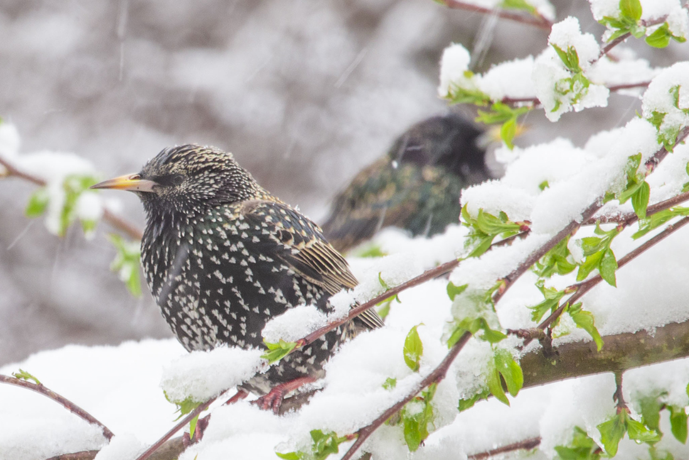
The camera depth at the snow-laden twig at pixel (430, 376) is 58 cm.
Between the clump of snow at pixel (210, 372) and the spot at pixel (462, 82), the object deeper in the scene is the spot at pixel (462, 82).
Out of the spot at pixel (470, 430) and the spot at pixel (646, 288), closest to the camera is the spot at pixel (646, 288).
